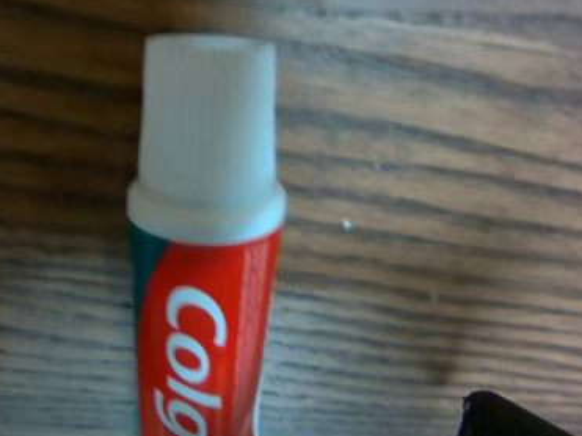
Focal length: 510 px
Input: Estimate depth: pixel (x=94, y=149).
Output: 2.9 inches
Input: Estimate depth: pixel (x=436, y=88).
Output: 3.3 inches
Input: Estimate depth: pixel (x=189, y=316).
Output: 2.7 inches
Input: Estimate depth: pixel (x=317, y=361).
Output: 3.9 inches
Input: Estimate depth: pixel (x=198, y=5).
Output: 2.8 inches
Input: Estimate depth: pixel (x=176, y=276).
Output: 2.6 inches
